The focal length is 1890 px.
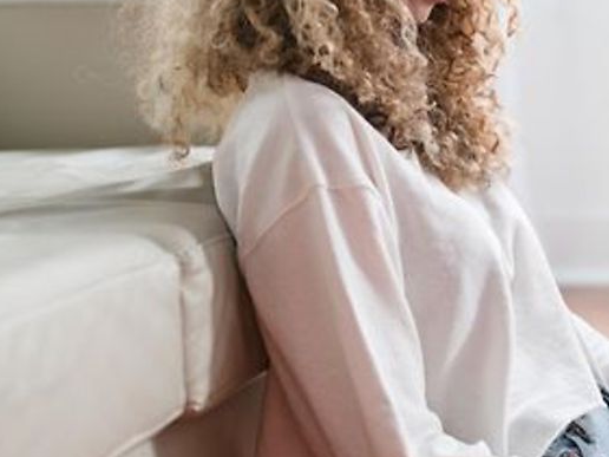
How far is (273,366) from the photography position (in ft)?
4.37

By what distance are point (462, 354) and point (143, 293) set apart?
0.22m

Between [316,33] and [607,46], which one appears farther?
[607,46]

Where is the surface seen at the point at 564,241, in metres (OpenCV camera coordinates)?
(0.53, 0.03, 3.82)

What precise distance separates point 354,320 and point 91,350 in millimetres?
163

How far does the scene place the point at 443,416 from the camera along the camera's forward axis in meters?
1.31

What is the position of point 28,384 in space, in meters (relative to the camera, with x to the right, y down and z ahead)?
(-0.16, 0.09, 1.11)

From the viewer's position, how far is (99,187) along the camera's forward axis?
1.66 metres

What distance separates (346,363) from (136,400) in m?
0.14

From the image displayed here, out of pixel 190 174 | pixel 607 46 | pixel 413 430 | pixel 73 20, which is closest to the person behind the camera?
pixel 413 430

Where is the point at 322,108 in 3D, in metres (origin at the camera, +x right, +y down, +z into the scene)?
(0.01, -0.08, 1.28)

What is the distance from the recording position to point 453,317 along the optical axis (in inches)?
51.3

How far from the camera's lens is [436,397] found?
1.31m

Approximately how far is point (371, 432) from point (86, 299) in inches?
7.7

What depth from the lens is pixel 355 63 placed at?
1.35 metres

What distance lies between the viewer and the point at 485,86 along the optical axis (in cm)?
160

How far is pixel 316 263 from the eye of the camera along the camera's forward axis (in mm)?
1227

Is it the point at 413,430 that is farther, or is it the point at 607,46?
the point at 607,46

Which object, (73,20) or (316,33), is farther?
(73,20)

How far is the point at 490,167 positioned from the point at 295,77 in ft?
0.70

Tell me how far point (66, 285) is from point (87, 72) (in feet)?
3.74

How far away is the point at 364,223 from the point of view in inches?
48.5

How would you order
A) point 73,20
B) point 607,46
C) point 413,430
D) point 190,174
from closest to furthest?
point 413,430, point 190,174, point 73,20, point 607,46
